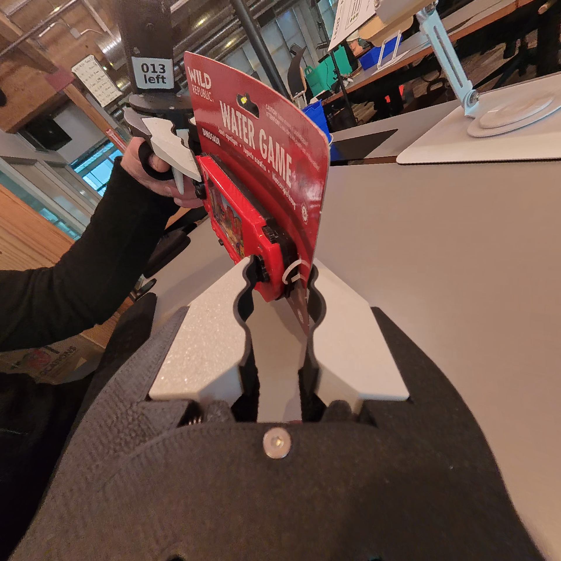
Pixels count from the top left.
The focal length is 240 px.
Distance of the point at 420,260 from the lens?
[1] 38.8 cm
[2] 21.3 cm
2
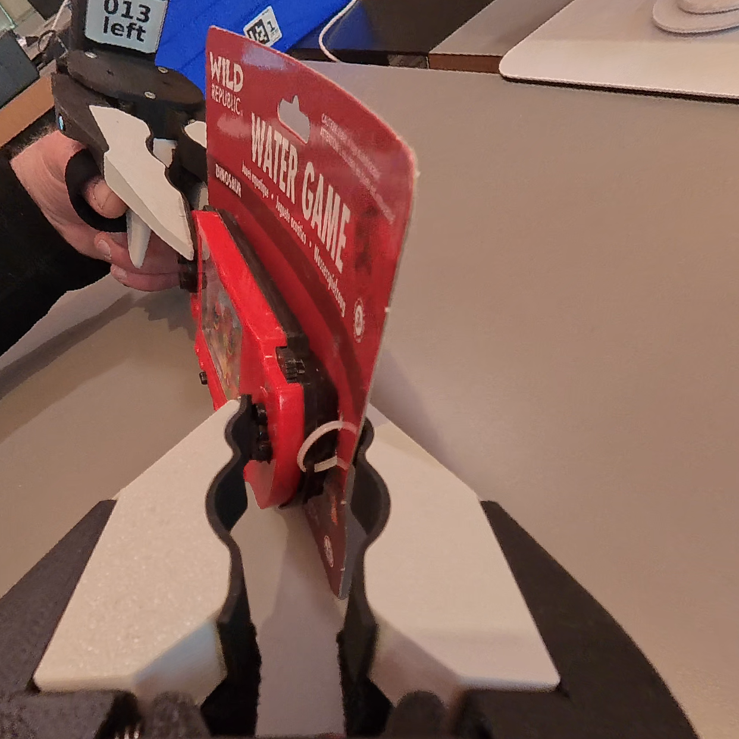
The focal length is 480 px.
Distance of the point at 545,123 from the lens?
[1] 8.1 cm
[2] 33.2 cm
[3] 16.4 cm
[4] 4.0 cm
2
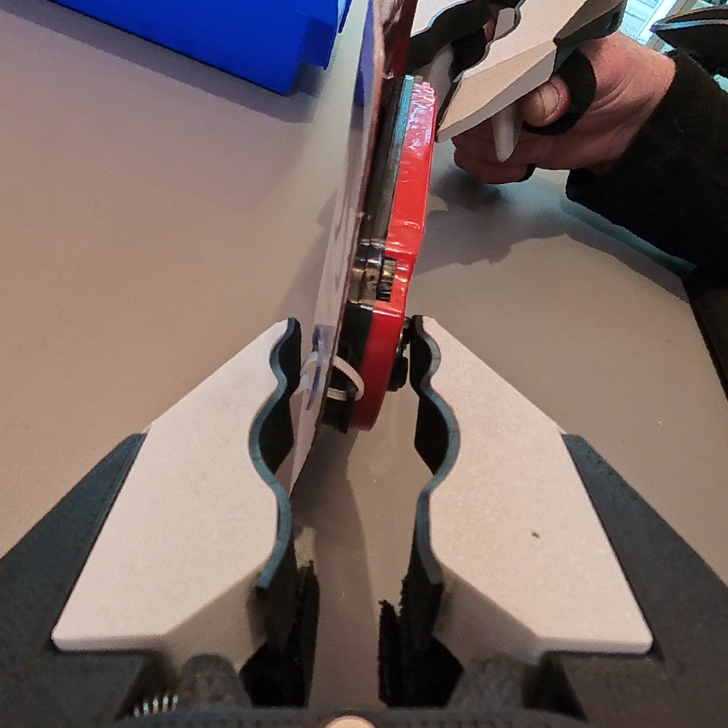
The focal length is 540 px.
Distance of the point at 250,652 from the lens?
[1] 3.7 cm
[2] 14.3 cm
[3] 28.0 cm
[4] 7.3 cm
4
